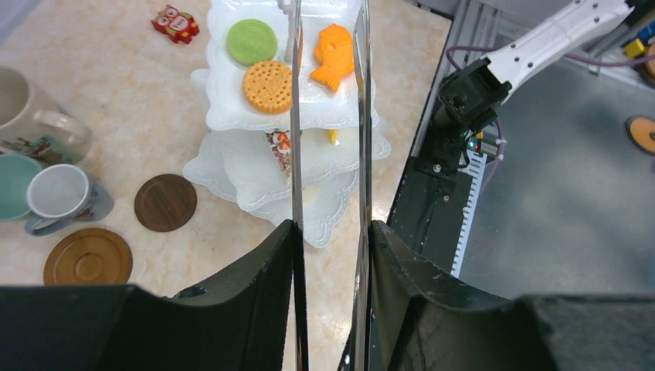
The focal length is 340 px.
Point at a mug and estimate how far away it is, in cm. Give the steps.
Location: (69, 199)
Opposite edges: (54, 165), (71, 222)
Apparent size = sqrt((71 - 54)**2 + (222 - 165)**2) = 59 px
Real size ~ 7.6 cm
Distance from the camera = focal length * real size / apparent size = 340 * 7.6 / 59 = 43.8 cm
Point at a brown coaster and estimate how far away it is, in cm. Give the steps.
Location: (164, 201)
Opposite edges: (134, 202), (196, 202)
Apparent size = 196 - 134 = 62 px
Real size ~ 9.0 cm
Distance from the camera = focal length * real size / apparent size = 340 * 9.0 / 62 = 49.4 cm
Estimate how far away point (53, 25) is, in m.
0.573
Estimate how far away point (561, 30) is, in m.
0.447
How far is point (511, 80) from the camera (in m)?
0.452
